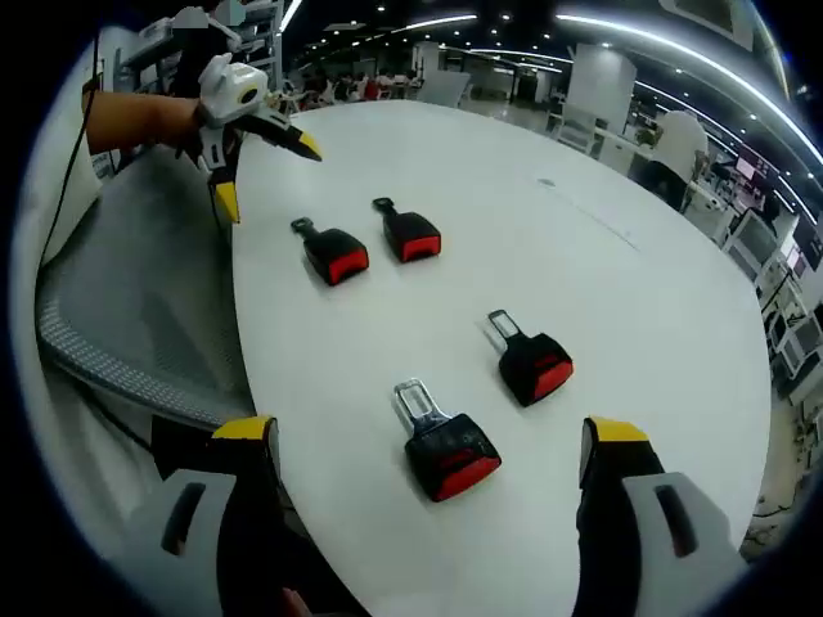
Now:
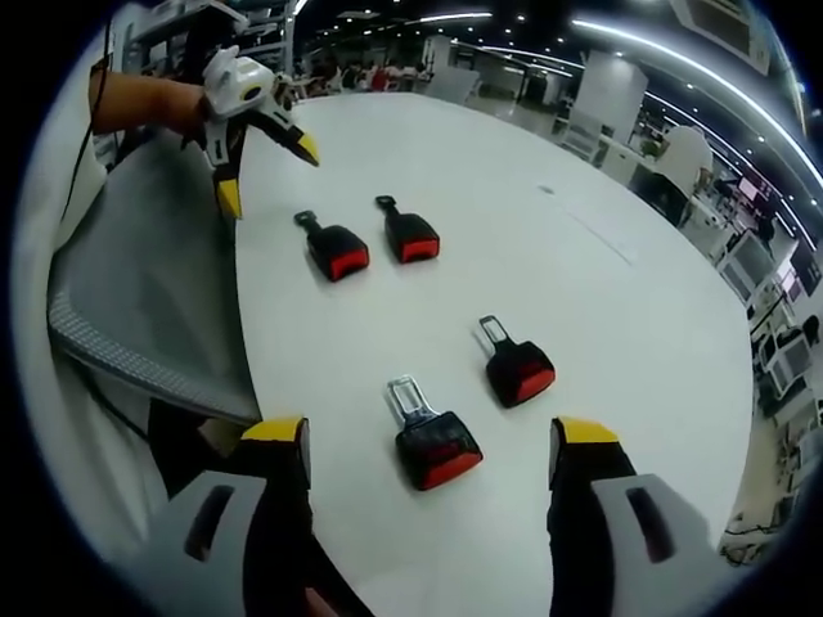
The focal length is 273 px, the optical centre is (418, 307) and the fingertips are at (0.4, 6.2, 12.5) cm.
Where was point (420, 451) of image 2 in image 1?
[432, 458]
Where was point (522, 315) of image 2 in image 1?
[531, 308]
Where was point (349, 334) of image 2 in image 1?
[351, 339]
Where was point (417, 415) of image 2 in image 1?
[427, 420]
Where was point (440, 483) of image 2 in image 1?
[456, 493]
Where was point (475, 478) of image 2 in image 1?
[494, 485]
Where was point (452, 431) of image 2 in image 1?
[466, 435]
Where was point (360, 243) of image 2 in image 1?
[359, 245]
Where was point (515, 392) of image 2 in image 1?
[531, 389]
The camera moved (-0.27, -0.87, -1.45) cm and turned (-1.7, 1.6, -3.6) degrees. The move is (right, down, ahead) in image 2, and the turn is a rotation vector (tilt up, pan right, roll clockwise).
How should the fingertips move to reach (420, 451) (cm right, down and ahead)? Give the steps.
In image 1: (432, 458)
Lens distortion: too large to triangulate
Estimated depth ≈ 16.9 cm
Right of the camera ≈ 0.1 cm
Down from the camera ≈ 9.9 cm
From the fingertips = (right, down, depth) − fingertips = (0.1, 9.9, 16.9) − (0.4, 6.2, 12.5) = (-0.3, 3.7, 4.4) cm
Between the fingers? no
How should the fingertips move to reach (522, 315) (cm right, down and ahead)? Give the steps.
In image 1: (531, 308)
Lens distortion: small
With the camera's turn undone = (531, 308) rotated by (1.7, -1.6, 3.6) degrees = (522, 307)
Parallax in y = 307 − 315 = -8 px, too small to triangulate
Estimated depth ≈ 30.0 cm
Right of the camera ≈ 12.0 cm
Down from the camera ≈ 0.9 cm
From the fingertips = (right, down, depth) − fingertips = (12.0, 0.9, 30.0) − (0.4, 6.2, 12.5) = (11.6, -5.3, 17.5) cm
Between the fingers? no
